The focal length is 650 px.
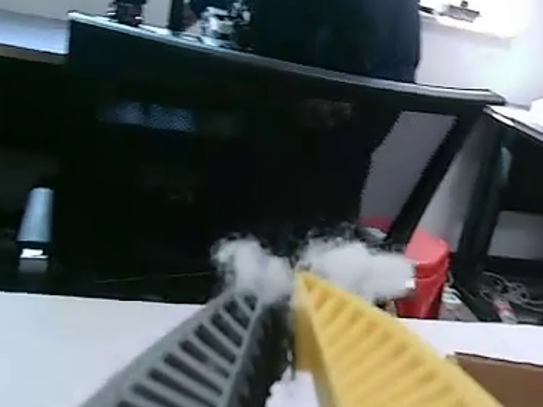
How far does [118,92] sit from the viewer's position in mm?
772

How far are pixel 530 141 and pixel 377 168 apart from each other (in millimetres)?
1615

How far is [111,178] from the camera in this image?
0.823 meters

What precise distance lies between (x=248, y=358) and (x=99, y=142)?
2.397ft

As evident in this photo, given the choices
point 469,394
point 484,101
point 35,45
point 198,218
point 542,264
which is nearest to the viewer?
point 469,394

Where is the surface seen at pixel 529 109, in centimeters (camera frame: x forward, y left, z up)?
(244.7, -101.1, 36.6)

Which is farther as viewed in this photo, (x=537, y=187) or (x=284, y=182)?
(x=537, y=187)

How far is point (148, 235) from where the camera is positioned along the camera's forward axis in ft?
2.848

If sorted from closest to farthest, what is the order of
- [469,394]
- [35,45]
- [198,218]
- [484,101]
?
[469,394] < [484,101] < [198,218] < [35,45]

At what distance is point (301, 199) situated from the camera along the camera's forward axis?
850mm

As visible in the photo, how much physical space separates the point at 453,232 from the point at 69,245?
1.986m

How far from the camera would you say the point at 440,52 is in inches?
92.03

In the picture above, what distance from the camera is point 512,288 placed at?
248.8cm

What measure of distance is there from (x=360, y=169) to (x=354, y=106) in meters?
0.094

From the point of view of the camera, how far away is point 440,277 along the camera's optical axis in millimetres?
1690

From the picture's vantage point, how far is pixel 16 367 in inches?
18.07

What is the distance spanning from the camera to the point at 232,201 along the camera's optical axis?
2.781 ft

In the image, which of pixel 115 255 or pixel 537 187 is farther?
pixel 537 187

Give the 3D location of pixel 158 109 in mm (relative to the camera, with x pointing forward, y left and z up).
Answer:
(780, 135, 112)

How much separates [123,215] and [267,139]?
211mm

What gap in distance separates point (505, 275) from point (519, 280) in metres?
0.057

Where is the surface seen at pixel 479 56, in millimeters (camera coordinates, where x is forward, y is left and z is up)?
(2351, -782, 552)

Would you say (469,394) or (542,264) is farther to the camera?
(542,264)
